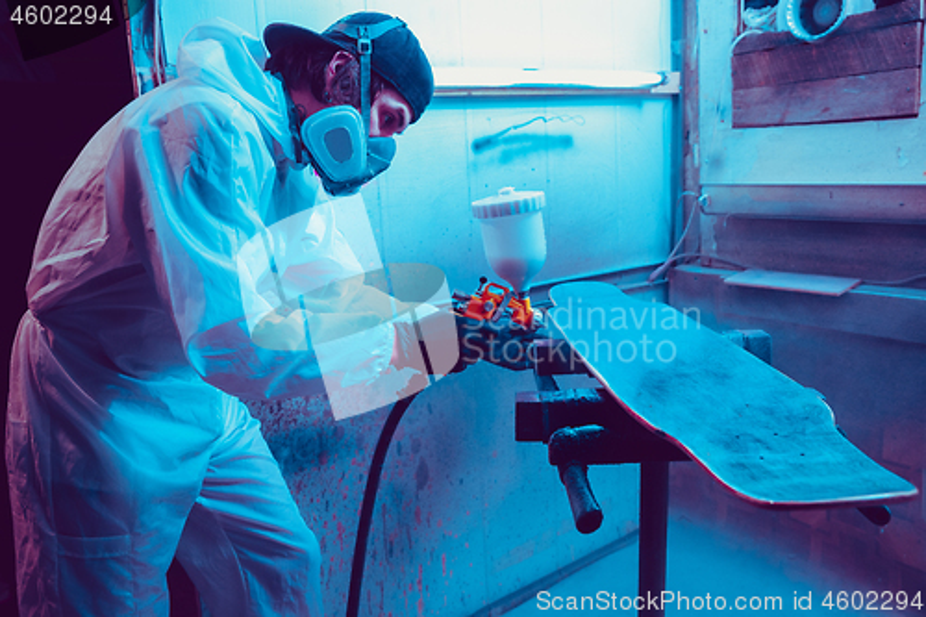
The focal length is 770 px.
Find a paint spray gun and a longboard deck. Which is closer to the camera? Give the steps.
Paint spray gun: pixel (508, 260), depth ≈ 125.0 cm
Longboard deck: pixel (721, 402), depth ≈ 93.7 cm
Comparison: 93.7 < 125.0
Closer: longboard deck
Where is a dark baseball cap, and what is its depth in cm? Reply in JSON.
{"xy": [384, 56], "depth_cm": 101.9}
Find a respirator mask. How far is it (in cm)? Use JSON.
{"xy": [349, 128], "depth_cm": 98.7}
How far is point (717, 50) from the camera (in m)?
1.630
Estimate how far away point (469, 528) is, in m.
1.544
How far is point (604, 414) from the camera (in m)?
0.920
